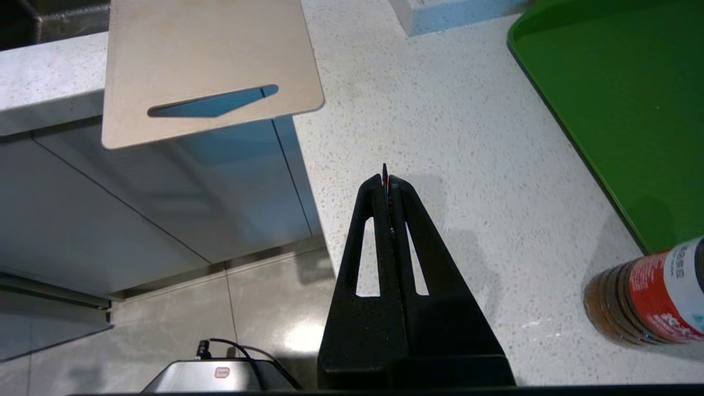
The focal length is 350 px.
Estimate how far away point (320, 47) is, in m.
0.440
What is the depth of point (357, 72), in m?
0.423
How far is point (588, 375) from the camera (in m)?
0.282
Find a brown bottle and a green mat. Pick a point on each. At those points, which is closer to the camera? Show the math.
Brown bottle: at (649, 299), depth ~ 23.5 cm
Green mat: at (621, 104), depth ~ 40.0 cm
Depths: 23.5 < 40.0
Closer: brown bottle
